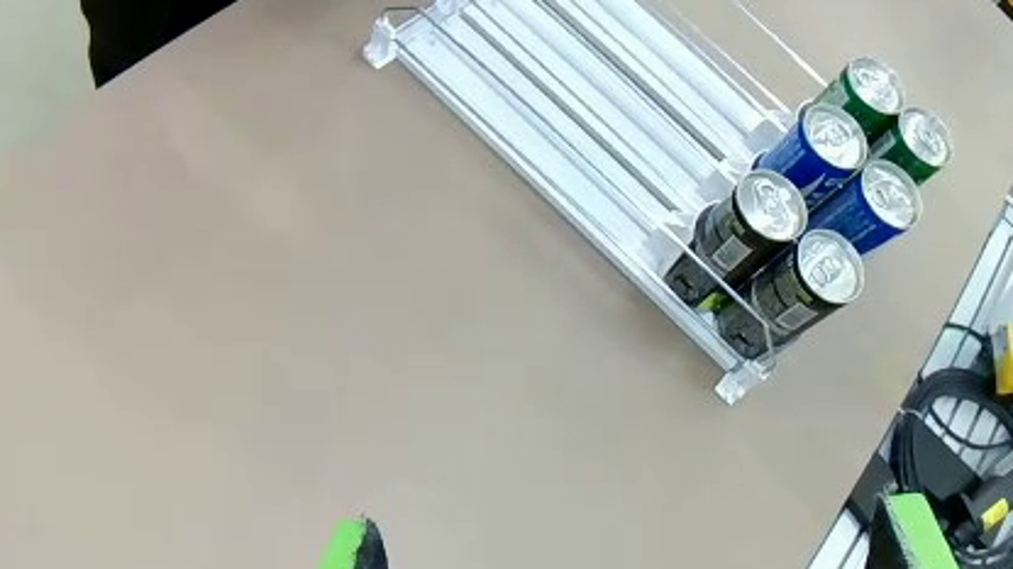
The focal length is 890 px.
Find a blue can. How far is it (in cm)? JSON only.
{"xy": [875, 206], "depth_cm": 56.1}
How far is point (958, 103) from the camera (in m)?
0.871
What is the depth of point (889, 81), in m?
0.620
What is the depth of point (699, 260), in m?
0.593
